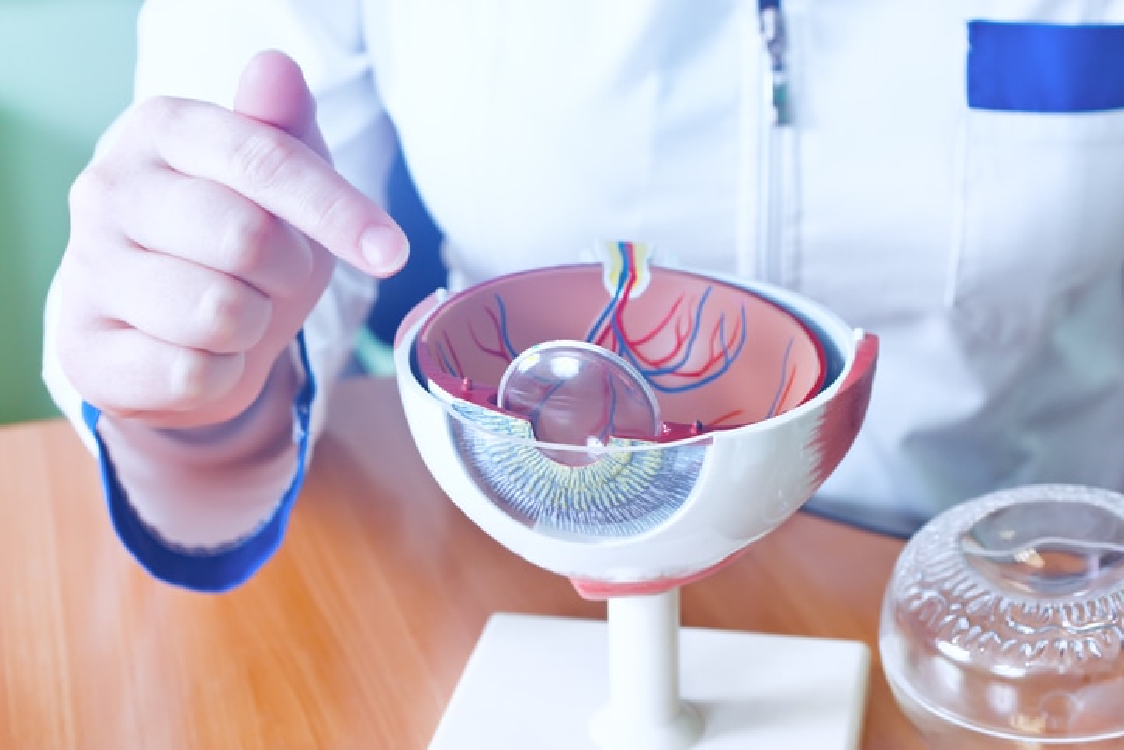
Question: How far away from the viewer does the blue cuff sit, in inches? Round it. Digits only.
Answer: 26

